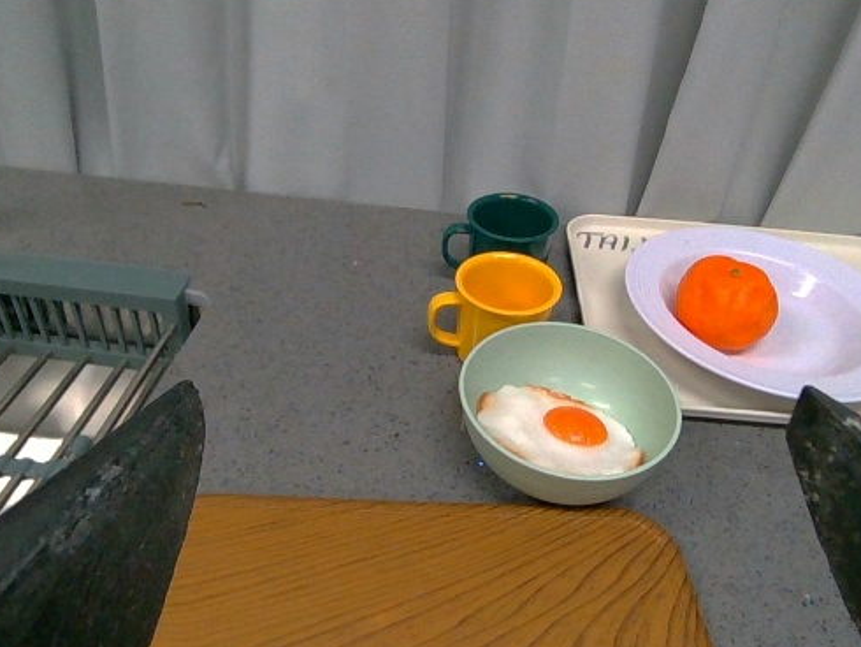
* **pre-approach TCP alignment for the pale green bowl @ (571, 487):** 2.8in right / 8.9in down
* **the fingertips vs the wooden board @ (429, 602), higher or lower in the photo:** higher
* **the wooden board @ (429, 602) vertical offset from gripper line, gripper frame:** 9.9in down
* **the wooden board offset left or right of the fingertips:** 0.3in left
